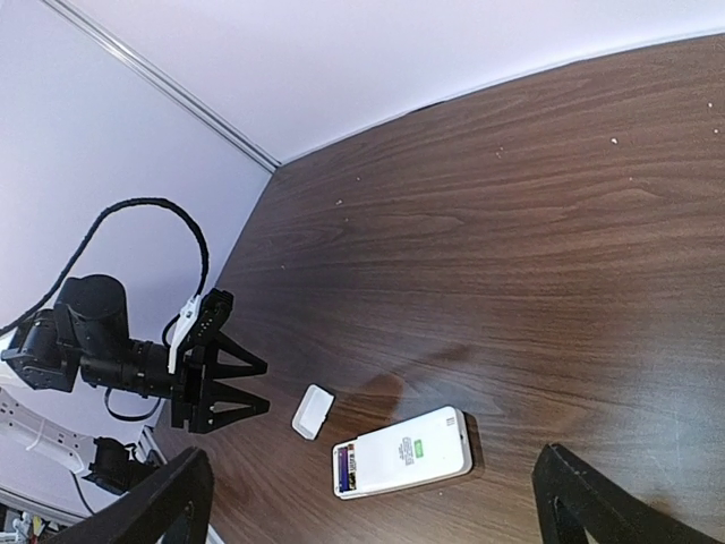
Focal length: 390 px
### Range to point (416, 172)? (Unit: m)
0.506 m

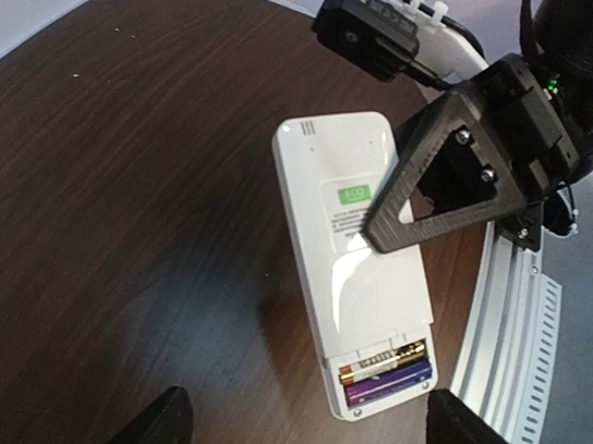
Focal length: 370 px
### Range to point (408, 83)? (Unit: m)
0.496 m

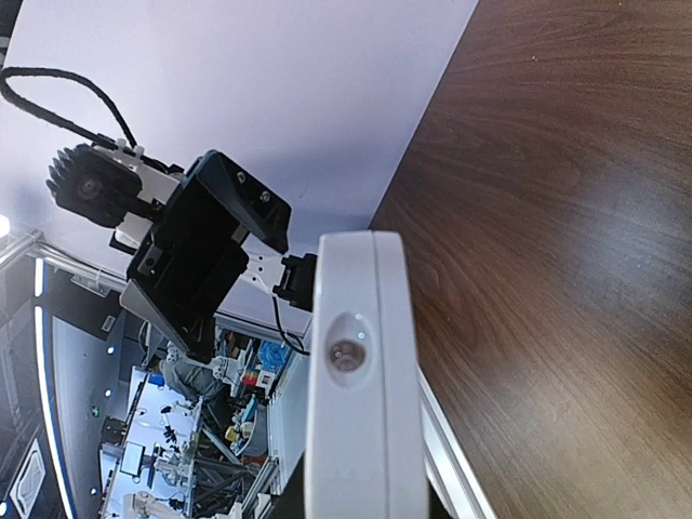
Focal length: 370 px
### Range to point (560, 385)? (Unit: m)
0.241 m

